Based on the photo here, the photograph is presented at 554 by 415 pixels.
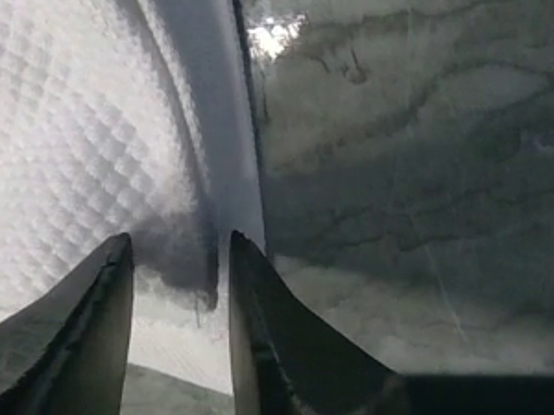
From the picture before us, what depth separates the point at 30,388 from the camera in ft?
0.24

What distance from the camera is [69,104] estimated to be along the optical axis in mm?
137

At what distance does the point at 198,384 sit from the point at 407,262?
66 mm

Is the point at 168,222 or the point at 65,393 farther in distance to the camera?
the point at 168,222

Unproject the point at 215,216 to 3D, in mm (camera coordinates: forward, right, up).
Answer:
(142, -12, -2)

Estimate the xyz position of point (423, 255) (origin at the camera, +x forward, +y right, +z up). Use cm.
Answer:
(14.3, 2.8, -0.9)

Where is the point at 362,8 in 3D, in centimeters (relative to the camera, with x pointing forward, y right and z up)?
(12.1, 1.4, 3.3)

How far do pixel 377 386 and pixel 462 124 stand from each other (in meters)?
0.06

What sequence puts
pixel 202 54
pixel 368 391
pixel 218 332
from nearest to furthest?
pixel 368 391 → pixel 202 54 → pixel 218 332

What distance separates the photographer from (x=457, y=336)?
0.496 feet

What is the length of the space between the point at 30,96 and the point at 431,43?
7.7 cm

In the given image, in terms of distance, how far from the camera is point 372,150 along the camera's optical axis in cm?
13.5

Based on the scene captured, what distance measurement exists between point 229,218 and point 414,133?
0.04 metres

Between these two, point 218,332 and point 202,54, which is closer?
point 202,54

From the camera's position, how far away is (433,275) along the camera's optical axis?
0.476ft

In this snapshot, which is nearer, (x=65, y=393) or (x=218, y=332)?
(x=65, y=393)

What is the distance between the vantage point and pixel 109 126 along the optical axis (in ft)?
0.45

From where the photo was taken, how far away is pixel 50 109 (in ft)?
0.46

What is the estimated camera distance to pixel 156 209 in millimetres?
143

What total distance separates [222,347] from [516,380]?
0.437 ft

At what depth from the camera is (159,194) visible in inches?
5.53

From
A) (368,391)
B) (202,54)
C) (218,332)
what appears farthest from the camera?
(218,332)

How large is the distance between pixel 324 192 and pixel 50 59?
5.8cm
